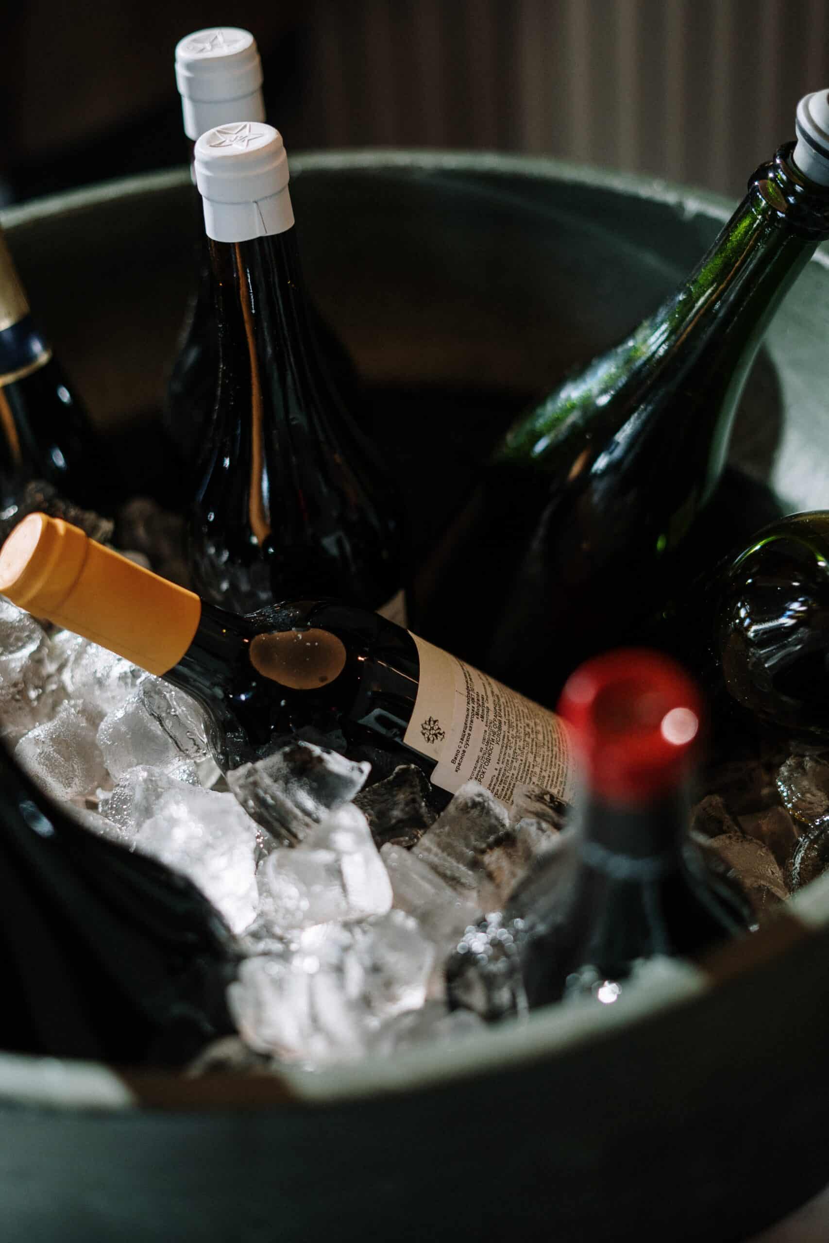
Looking at this photo, what's the depth of the ice cube at (207, 848), in m? Format: JSON
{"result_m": 0.518}
Compared with the bottle label at (485, 731), is the dark green wine bottle at (280, 413) farther from the camera? Format: JSON
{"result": true}
Relative to the camera, is the surface at (240, 373) farther off than the surface at (151, 249)? Format: JSON
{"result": false}
how far away is the surface at (630, 487) from the camera in this shot
Report lengths in m. Format: JSON
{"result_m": 0.668}
How much distance separates the camera from the surface at (393, 387), in m? Format: JSON
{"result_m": 0.742}
How far apart are the dark green wine bottle at (280, 413) and the bottle label at (485, 731) in real space, point to point, in m? Format: JSON
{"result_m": 0.159}
Please estimate how far the ice cube at (207, 848) lies from the surface at (393, 387). Report lengths in m. Format: JSON
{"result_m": 0.286}
